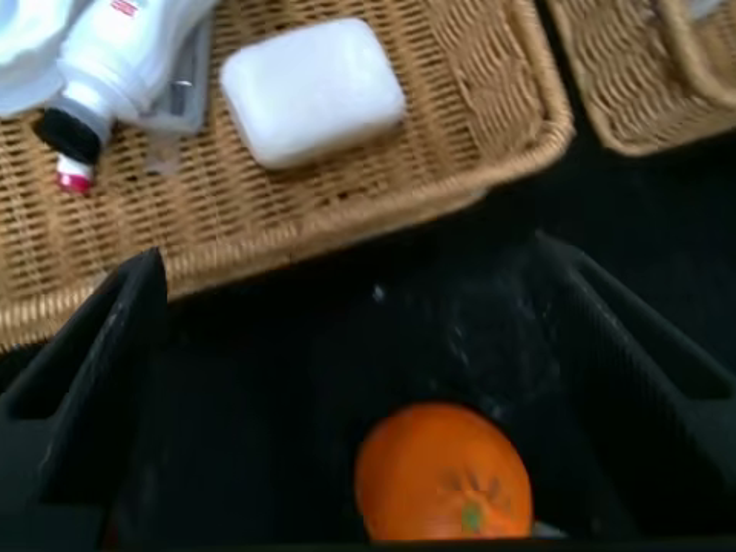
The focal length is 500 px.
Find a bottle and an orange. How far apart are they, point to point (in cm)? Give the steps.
Bottle: pixel (121, 46), depth ≈ 19.5 cm
Orange: pixel (442, 477), depth ≈ 18.6 cm
Gap in the image plane ≈ 20.8 cm
Depth gap = 19.5 − 18.6 = 0.9 cm
Total distance = √(gap in the image plane² + depth gap²) = √(20.8² + 0.9²) = 20.8 cm
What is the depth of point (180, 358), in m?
0.241
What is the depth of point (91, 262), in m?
0.233
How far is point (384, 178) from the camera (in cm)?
26.8
